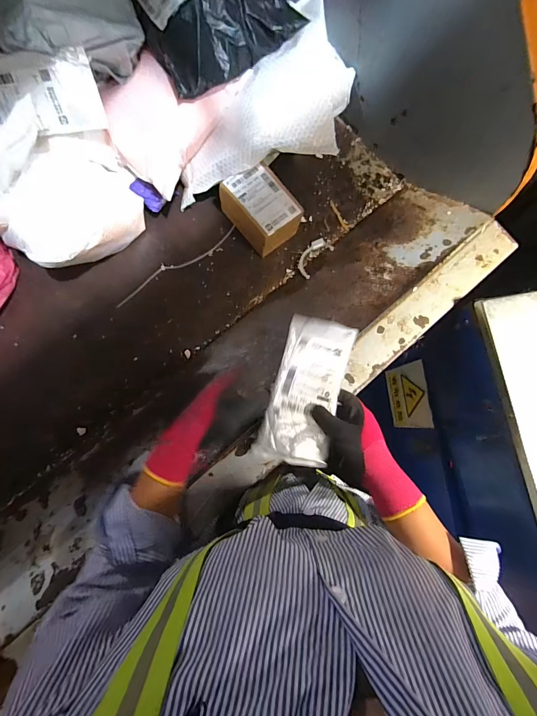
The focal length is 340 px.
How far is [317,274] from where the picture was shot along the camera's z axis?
633 mm

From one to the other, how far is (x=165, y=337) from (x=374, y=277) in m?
0.39

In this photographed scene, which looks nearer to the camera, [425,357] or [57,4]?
[57,4]

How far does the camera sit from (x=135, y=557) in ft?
1.17

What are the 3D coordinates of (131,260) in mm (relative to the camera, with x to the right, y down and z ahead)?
(-258, -183, 635)

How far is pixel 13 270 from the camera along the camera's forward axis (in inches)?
23.52

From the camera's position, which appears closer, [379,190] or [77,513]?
[77,513]

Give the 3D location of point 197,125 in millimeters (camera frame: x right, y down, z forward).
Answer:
(-116, -378, 550)

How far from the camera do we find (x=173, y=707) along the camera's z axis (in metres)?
0.18

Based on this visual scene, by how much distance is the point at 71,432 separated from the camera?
58.3cm

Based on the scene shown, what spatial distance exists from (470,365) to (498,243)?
0.22 m

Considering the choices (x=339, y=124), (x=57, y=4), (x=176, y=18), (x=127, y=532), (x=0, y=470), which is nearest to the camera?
(x=127, y=532)

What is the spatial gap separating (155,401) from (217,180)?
40.9 centimetres

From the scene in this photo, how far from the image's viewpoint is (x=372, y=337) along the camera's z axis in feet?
1.81

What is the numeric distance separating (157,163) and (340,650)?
66.4cm

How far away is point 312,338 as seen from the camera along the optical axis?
510mm

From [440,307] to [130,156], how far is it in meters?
0.59

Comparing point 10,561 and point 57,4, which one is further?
point 10,561

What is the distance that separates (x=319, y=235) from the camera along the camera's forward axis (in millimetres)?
682

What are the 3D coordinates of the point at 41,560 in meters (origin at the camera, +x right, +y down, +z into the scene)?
(-0.324, 0.289, 0.483)

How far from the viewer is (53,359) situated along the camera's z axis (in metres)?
0.60

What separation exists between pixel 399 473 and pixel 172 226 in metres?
0.58

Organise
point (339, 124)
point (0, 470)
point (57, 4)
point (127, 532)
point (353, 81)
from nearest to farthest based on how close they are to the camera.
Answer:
point (127, 532) → point (57, 4) → point (0, 470) → point (353, 81) → point (339, 124)
